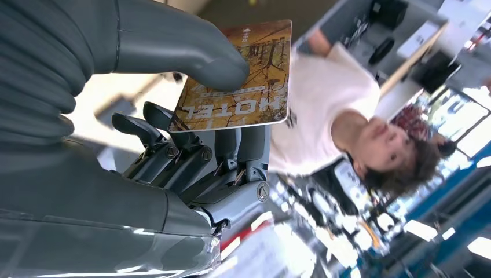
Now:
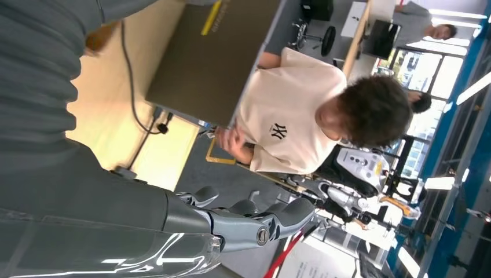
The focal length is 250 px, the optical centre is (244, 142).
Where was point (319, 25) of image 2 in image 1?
[380, 31]
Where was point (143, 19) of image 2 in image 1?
out of view
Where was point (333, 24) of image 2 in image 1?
[395, 36]
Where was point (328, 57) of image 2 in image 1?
[373, 67]
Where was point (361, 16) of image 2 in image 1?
[426, 40]
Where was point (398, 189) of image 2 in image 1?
[378, 219]
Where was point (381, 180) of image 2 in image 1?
[366, 205]
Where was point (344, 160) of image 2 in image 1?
[342, 173]
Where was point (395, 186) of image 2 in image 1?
[376, 216]
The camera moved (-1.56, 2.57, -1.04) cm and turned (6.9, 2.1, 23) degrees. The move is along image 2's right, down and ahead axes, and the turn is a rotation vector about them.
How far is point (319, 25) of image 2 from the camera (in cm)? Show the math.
Match in image 1: (380, 31)
Lens distortion: small
With the camera's turn undone = (380, 31) rotated by (-6.9, -2.1, -23) degrees = (317, 27)
Parallax in x = 317 − 319 = -2 px, too small to triangulate
Estimated depth ≈ 278.1 cm
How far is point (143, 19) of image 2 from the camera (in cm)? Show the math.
Match in image 1: out of view, so can't triangulate
Estimated depth ≈ 44.9 cm
